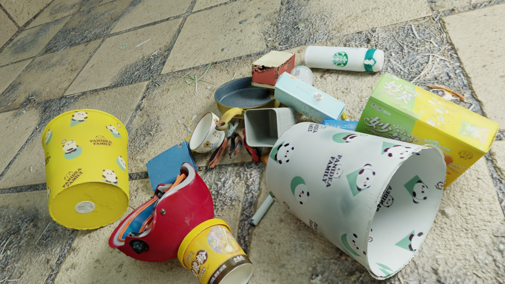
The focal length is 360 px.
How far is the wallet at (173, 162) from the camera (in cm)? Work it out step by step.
Opposite edges: (149, 177), (192, 154)
Real size across the view ≈ 13.3 cm
Size in the image = √((192 - 149)² + (177 - 154)²) = 49 px
Depth = focal length × real size / size in the image = 360 × 13.3 / 49 = 97.7 cm
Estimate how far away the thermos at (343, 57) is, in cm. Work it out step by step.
Opposite edges: (304, 56), (384, 61)
Real size across the view ≈ 22.8 cm
Size in the image = √((384 - 304)² + (61 - 56)²) = 80 px
Depth = focal length × real size / size in the image = 360 × 22.8 / 80 = 102.6 cm
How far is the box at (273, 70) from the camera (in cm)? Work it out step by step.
Opposite edges: (251, 67), (294, 67)
Real size across the view ≈ 12.4 cm
Size in the image = 294 - 251 = 43 px
Depth = focal length × real size / size in the image = 360 × 12.4 / 43 = 103.8 cm
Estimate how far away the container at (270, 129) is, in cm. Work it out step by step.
Opposite edges: (244, 122), (296, 122)
Real size across the view ≈ 12.8 cm
Size in the image = 296 - 244 = 52 px
Depth = focal length × real size / size in the image = 360 × 12.8 / 52 = 88.6 cm
